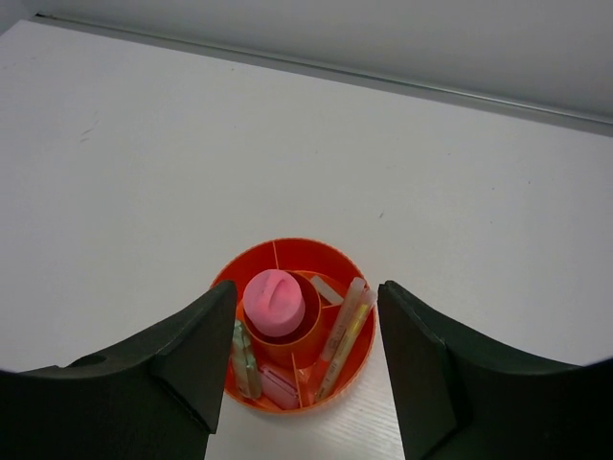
> the depth at the green marker seen at (241, 359)?
~313 mm
> distance from camera to the spot at (474, 397)?
~64 mm
> Relative to the camera, is the cup seen at (286, 251) nearer than the spot at (320, 147)? True or false?
True
> What distance is the pink-capped tube seen at (278, 302) from the camera at?
~258 mm
> Would the spot at (482, 22) be more than 1000 mm from the camera in this shot? True or false?
False
> Work out how far the green marker seen at (241, 359) is from the cup seen at (286, 251).
~105 mm
